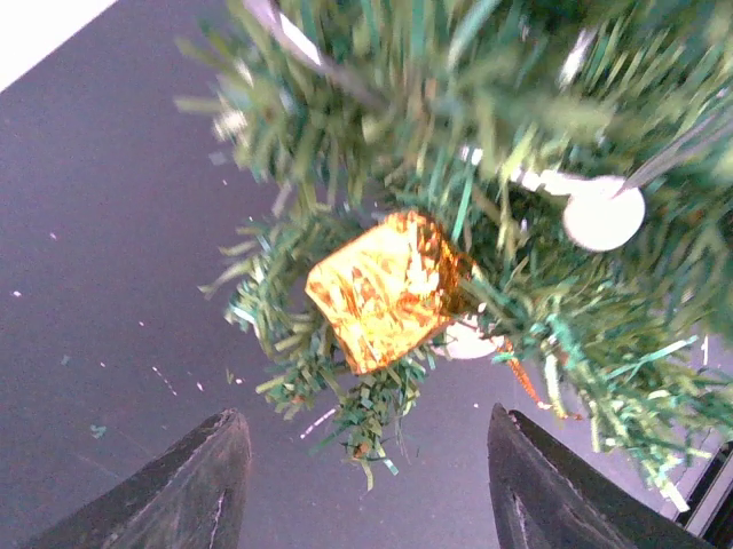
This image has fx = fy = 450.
1. How far is the gold foil ornament at (384, 292) from where the picture was taken?
a. 57 mm
b. 117 mm
c. 27 mm
b. 117 mm
2. The spot at (67, 130) or the spot at (367, 348): which one is nearer the camera?
a. the spot at (67, 130)
b. the spot at (367, 348)
b. the spot at (367, 348)
3. What's the distance to the spot at (466, 471) from the camera position?
a. 152 mm
b. 682 mm
c. 322 mm
c. 322 mm
